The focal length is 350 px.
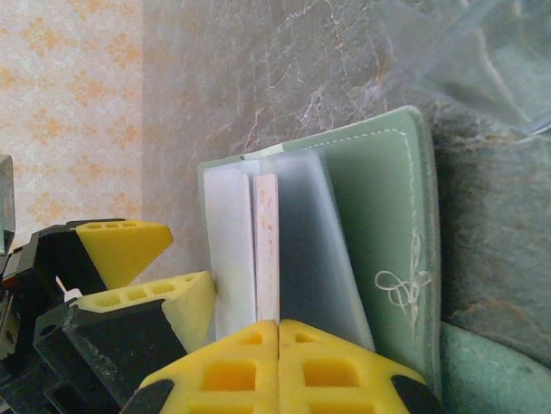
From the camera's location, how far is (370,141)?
8.4 centimetres

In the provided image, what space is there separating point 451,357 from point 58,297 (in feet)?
0.69

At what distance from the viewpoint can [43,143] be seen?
60.2cm

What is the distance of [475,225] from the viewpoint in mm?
63

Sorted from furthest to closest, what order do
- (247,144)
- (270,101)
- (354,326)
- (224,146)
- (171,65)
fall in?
(171,65) > (224,146) > (247,144) > (270,101) > (354,326)

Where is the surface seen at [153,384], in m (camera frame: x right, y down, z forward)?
(-0.022, 0.032, 0.063)

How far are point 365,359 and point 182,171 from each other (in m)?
0.26

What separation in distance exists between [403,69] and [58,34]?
2.259 ft

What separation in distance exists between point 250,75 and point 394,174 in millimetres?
105

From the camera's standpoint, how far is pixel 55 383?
142mm

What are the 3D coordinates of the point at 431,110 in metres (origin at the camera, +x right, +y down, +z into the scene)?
(0.032, -0.019, 0.071)

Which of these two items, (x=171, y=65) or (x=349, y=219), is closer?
(x=349, y=219)

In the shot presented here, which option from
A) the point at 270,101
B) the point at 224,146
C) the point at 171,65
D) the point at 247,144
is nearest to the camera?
the point at 270,101

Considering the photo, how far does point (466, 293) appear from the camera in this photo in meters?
0.07

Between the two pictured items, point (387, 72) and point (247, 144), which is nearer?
point (387, 72)

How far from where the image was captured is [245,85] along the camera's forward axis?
165 millimetres

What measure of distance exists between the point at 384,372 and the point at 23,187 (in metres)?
0.70

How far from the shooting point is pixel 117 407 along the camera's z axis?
0.511 feet

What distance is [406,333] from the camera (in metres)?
0.08

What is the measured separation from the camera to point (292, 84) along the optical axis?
123 mm

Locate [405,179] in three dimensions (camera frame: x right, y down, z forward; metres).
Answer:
(0.028, -0.006, 0.076)

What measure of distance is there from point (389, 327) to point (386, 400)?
0.086ft

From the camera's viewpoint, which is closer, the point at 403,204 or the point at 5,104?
the point at 403,204
